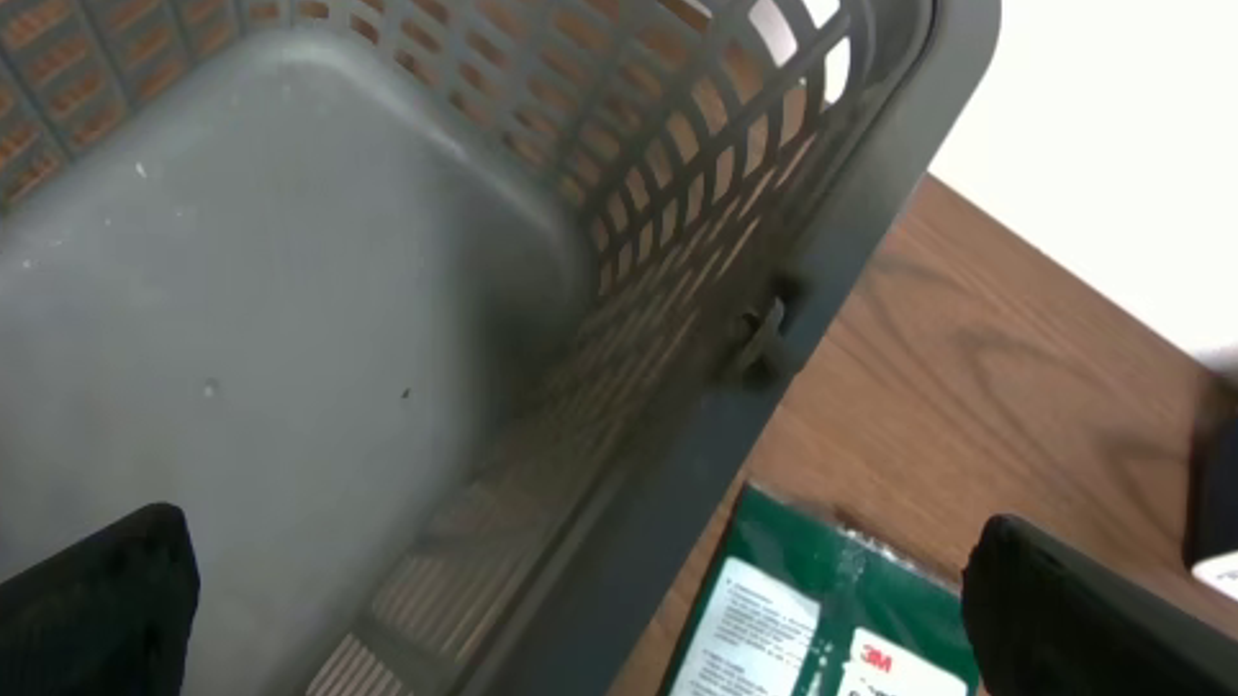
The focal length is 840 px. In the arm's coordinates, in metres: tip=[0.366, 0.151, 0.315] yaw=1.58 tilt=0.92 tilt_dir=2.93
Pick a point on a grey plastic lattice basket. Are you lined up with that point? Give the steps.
Grey plastic lattice basket: at (353, 134)
Where the gripper would land if lowered straight down: (383, 621)
Error right in the picture ≈ -0.044 m
Error up in the picture ≈ 0.244 m
Picture right, in the arm's axes = (cos(yaw), sin(yaw)) = (cos(1.58), sin(1.58)) = (-0.009, 1.000)
Picture up, in the arm's axes = (-sin(yaw), cos(yaw)) = (-1.000, -0.009)
Move = error right * picture right + error up * picture up = -0.044 * (-0.009, 1.000) + 0.244 * (-1.000, -0.009) = (-0.244, -0.046) m
Goal = tip + move = (0.366, 0.151) + (-0.244, -0.046) = (0.122, 0.105) m
Distance to move = sqrt((-0.244)^2 + (-0.046)^2) = 0.248 m
Lined up (within 0.02 m)? 0.248 >= 0.02, so no
